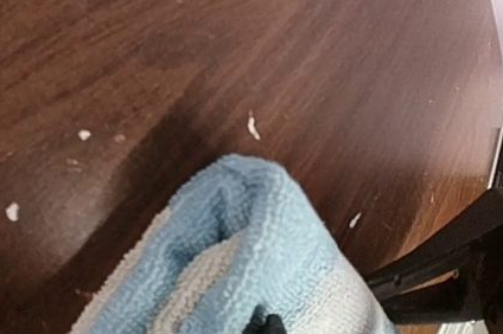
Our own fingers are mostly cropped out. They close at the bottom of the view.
Input: Self-check: in my camera frame, up or down to aim at the towel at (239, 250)?
Output: Go up to aim at the towel.
Input: For the towel, what's the left/right correction for the gripper?
Output: 0.003 meters to the left, more or less.
